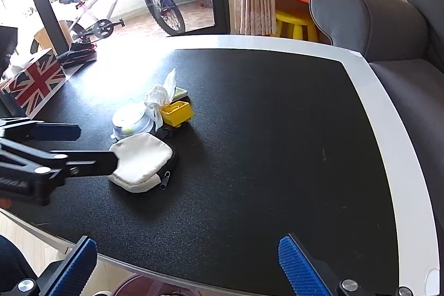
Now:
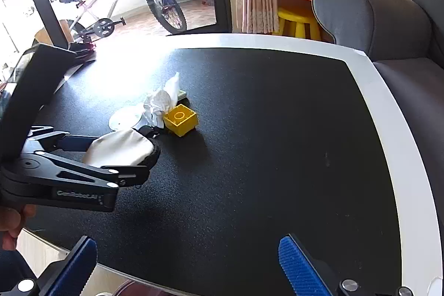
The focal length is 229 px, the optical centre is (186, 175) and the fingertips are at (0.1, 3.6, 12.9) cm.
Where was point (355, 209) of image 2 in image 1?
[352, 203]
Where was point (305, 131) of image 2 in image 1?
[303, 128]
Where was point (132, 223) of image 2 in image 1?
[135, 215]
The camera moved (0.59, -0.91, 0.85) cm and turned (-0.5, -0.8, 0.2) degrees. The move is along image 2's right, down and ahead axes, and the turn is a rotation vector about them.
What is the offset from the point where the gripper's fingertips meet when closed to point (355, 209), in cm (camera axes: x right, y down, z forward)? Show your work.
Match in image 1: (352, 203)
Lens distortion: too large to triangulate
Depth by eye: about 18.6 cm
Right of the camera: about 17.5 cm
Down from the camera: about 3.5 cm
From the fingertips = (right, down, depth) - fingertips = (17.5, 3.5, 18.6) - (0.1, 3.6, 12.9) = (17.4, -0.1, 5.7) cm
Between the fingers? no
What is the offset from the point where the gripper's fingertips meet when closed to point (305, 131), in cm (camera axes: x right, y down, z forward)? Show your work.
Match in image 1: (303, 128)
Lens distortion: too large to triangulate
Depth by eye: about 25.7 cm
Right of the camera: about 15.2 cm
Down from the camera: about -5.6 cm
From the fingertips = (right, down, depth) - fingertips = (15.2, -5.6, 25.7) - (0.1, 3.6, 12.9) = (15.1, -9.2, 12.8) cm
Between the fingers? no
